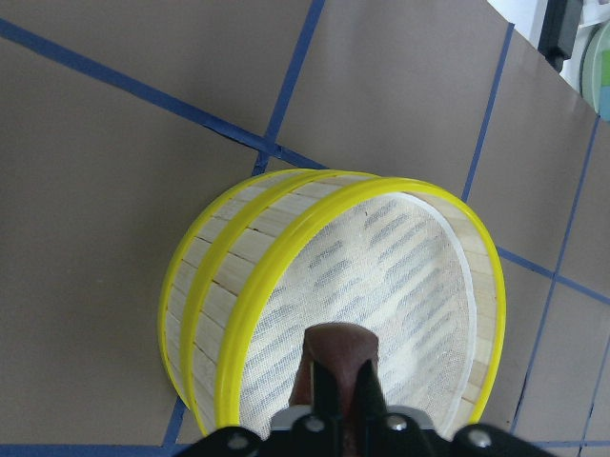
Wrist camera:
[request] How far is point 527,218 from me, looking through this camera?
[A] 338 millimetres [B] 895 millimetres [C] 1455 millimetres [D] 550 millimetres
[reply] [D]
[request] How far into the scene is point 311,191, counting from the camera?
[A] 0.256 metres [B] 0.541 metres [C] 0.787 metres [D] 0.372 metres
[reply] [A]
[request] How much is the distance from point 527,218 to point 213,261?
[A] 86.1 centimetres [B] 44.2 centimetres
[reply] [B]
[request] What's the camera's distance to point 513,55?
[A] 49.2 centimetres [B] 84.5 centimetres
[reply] [A]
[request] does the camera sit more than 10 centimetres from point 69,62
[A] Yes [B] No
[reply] [A]
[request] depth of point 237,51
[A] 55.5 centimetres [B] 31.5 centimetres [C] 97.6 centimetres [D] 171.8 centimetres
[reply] [B]
